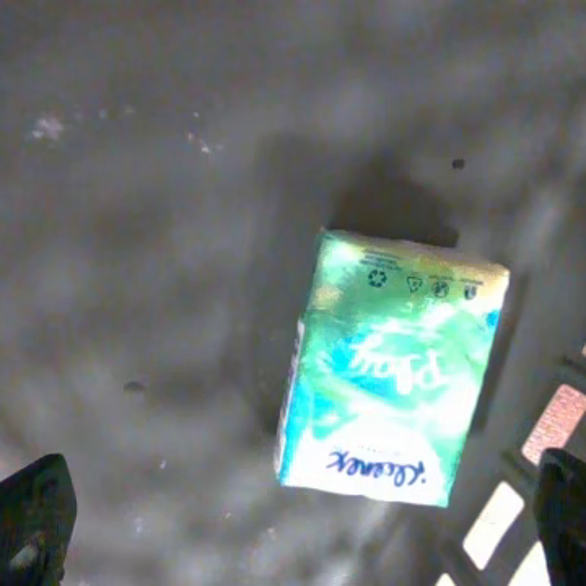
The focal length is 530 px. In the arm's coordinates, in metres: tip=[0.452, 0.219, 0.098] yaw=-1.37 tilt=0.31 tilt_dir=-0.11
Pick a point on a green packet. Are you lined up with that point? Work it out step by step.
Green packet: at (397, 324)
Where the gripper would land: (284, 385)
Offset right in the image: about 0.029 m
Offset up in the image: about 0.019 m
Image right, in the arm's axes = (cos(yaw), sin(yaw)) = (cos(-1.37), sin(-1.37)) = (0.199, -0.980)
Image up, in the arm's axes = (-sin(yaw), cos(yaw)) = (0.980, 0.199)
Move = offset right * image right + offset up * image up = 0.029 * (0.199, -0.980) + 0.019 * (0.980, 0.199) = (0.024, -0.025) m
Goal = tip + move = (0.452, 0.219) + (0.024, -0.025) = (0.476, 0.194) m
Length of the move = sqrt(0.024^2 + (-0.025)^2) = 0.035 m
Lined up (within 0.02 m)? 0.035 >= 0.02, so no
